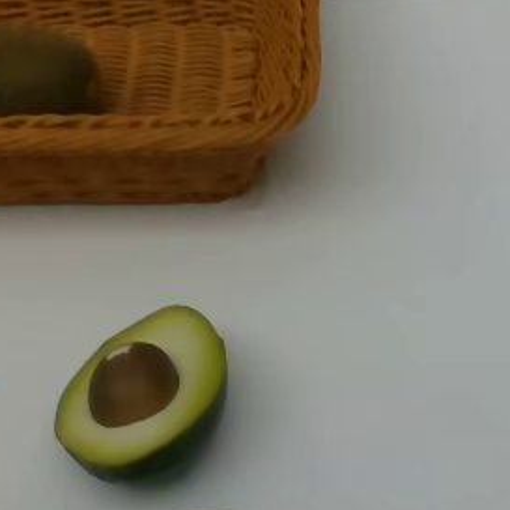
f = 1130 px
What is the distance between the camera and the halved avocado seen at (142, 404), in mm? about 429 mm
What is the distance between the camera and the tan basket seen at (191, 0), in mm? about 647 mm
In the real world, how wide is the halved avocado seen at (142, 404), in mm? about 75 mm
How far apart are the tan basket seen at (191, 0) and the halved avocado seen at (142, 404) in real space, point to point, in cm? about 30.3 cm
